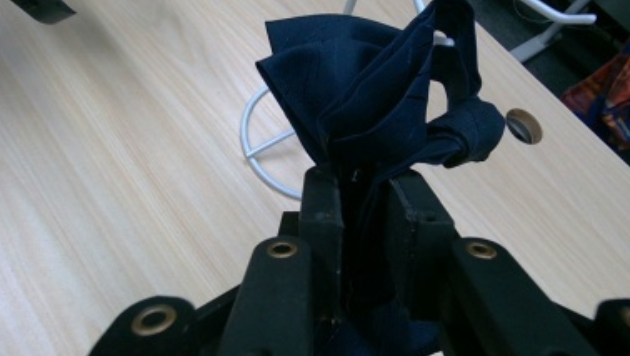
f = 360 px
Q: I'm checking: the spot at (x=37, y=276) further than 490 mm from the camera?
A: no
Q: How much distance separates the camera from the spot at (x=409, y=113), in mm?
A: Maybe 90 mm.
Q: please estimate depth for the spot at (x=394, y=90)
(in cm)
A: Roughly 9.4 cm.
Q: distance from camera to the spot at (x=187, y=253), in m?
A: Roughly 0.281 m.
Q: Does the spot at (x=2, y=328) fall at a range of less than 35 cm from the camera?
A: yes
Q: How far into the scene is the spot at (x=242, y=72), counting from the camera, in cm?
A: About 36.0 cm from the camera.
